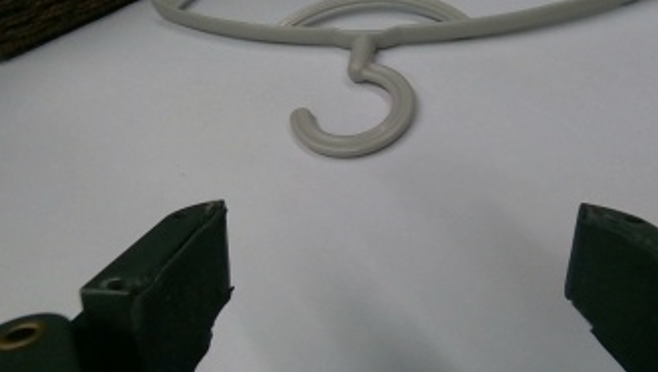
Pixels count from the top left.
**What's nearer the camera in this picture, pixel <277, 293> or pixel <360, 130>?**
Pixel <277, 293>

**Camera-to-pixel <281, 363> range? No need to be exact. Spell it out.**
Fifteen centimetres

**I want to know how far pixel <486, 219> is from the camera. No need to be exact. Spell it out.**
Seventeen centimetres

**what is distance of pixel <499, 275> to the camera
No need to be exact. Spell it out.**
Fifteen centimetres

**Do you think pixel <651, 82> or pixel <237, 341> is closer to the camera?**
Pixel <237, 341>

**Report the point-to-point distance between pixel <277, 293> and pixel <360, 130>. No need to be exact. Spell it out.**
Nine centimetres

